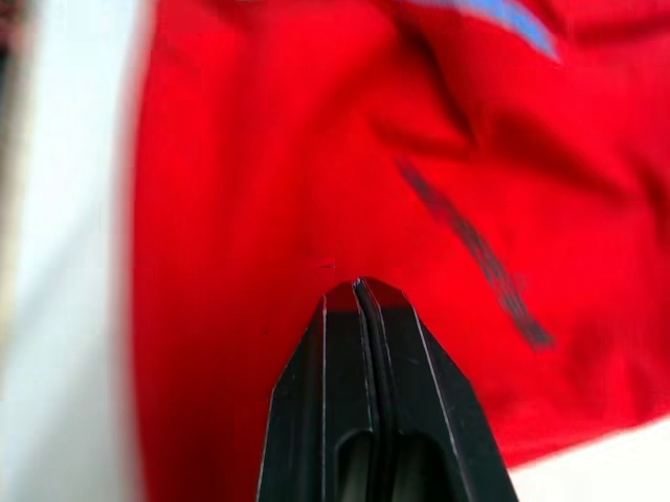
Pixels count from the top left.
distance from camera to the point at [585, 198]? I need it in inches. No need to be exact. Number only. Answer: 5
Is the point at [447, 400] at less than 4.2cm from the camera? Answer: No
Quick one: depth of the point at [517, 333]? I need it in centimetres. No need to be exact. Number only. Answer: 12
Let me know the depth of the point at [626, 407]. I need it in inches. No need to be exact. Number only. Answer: 5
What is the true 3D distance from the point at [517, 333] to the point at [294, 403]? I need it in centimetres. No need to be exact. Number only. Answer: 8
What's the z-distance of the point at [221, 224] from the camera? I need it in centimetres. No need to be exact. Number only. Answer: 10
